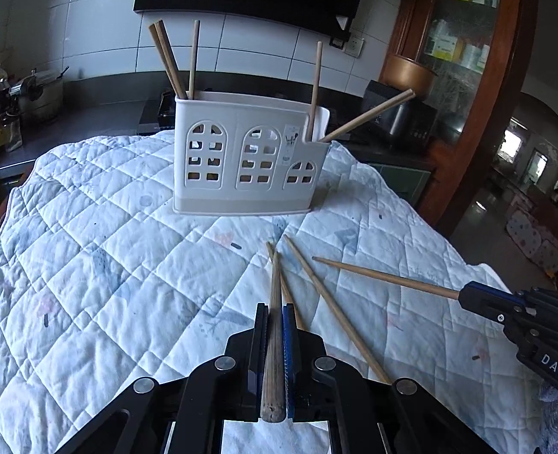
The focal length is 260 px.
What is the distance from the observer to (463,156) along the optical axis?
888mm

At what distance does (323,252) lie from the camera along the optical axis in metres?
0.323

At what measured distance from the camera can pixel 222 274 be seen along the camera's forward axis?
10.20 inches

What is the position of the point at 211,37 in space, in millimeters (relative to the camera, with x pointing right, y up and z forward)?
(-268, 774, 840)

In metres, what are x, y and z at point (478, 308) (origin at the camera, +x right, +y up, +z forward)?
(0.146, -0.056, 0.145)

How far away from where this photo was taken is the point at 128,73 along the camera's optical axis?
78.0cm

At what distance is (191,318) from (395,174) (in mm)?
925

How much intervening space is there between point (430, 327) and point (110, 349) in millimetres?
326

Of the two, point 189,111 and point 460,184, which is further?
point 460,184

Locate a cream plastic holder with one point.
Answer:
[250,156]

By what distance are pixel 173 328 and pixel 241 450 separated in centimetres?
11.4

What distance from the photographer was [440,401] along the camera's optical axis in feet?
0.585

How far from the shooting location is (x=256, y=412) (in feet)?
0.205

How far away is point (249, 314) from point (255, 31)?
3.677 feet

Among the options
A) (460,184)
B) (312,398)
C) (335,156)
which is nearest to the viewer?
(312,398)

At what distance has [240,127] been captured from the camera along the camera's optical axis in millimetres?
272

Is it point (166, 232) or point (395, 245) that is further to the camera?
point (395, 245)

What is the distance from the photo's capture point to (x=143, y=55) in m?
0.778
